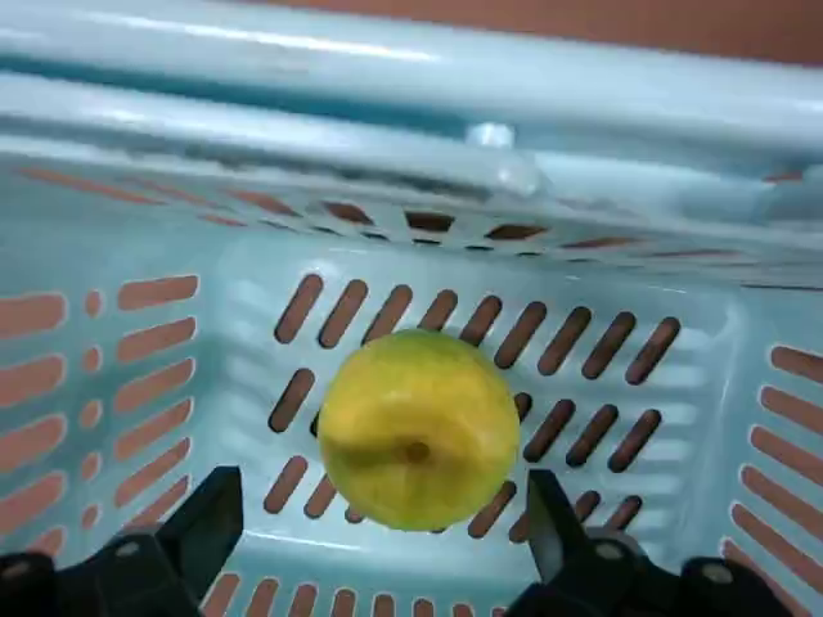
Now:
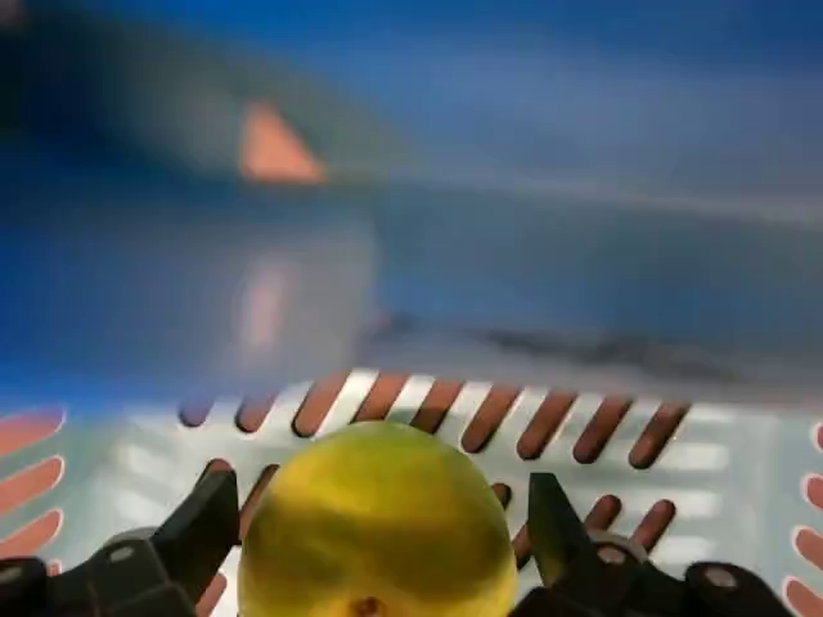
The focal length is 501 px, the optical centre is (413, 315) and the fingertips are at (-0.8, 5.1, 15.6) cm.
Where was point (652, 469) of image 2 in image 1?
[643, 385]
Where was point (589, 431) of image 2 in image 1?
[595, 353]
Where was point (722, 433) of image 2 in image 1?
[699, 357]
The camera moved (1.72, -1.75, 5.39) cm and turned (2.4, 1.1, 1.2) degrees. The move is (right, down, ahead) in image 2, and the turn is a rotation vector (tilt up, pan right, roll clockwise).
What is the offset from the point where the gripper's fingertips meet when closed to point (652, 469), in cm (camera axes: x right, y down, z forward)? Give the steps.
Match in image 1: (643, 385)
Lens distortion: small
Corrected for the turn = (643, 385) rotated by (-2.4, -1.1, -1.2) degrees = (635, 401)
Parallax in y = 401 - 469 = -68 px
Pixels from centre = 401 - 315 = 86 px
Depth = (focal length * move down - pixels from centre * move ahead) / parallax = (501 * (-1.75) - 86 * 5.39) / (-68) = (-876.75 - 463.54) / (-68) = -1340.29 / (-68) = 19.7 cm
Right of the camera = (x - centre x) * depth / focal length = (652 - 413) * 19.7 / 501 = 9.4 cm
Down from the camera = (y - centre y) * depth / focal length = (469 - 315) * 19.7 / 501 = 6.1 cm
From the fingertips = (right, down, depth) - fingertips = (9.4, 6.1, 19.7) - (-0.8, 5.1, 15.6) = (10.2, 1.0, 4.1) cm
Would the fingertips close on that exact spot? no
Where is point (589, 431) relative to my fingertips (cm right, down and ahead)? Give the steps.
Match in image 1: (595, 353)
Lens distortion: small
Corrected for the turn = (595, 353) rotated by (-2.4, -1.1, -1.2) degrees = (586, 370)
Parallax in y = 370 - 431 = -61 px
Pixels from centre = 370 - 315 = 55 px
Depth = (focal length * move down - pixels from centre * move ahead) / parallax = (501 * (-1.75) - 55 * 5.39) / (-61) = (-876.75 - 296.45) / (-61) = -1173.2 / (-61) = 19.2 cm
Right of the camera = (x - centre x) * depth / focal length = (589 - 413) * 19.2 / 501 = 6.7 cm
Down from the camera = (y - centre y) * depth / focal length = (431 - 315) * 19.2 / 501 = 4.4 cm
From the fingertips = (right, down, depth) - fingertips = (6.7, 4.4, 19.2) - (-0.8, 5.1, 15.6) = (7.5, -0.7, 3.6) cm
Would the fingertips close on that exact spot? no
